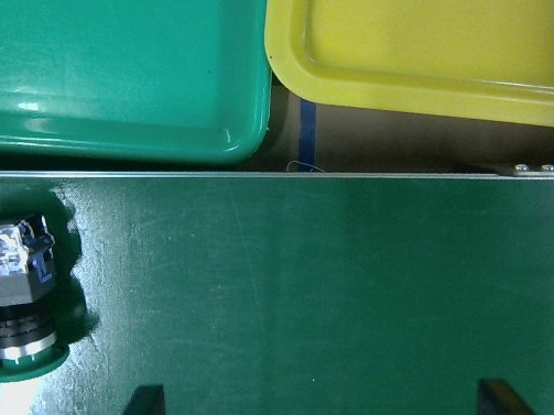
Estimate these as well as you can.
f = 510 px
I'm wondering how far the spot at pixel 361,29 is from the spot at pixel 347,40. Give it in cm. 1.1
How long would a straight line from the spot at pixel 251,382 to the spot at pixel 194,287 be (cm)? 6.2
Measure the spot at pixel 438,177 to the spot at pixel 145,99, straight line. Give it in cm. 18.1
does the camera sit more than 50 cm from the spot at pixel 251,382 no
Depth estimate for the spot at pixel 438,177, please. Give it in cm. 26.3
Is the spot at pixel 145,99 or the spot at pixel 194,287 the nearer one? spot at pixel 194,287
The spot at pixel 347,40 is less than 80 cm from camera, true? yes
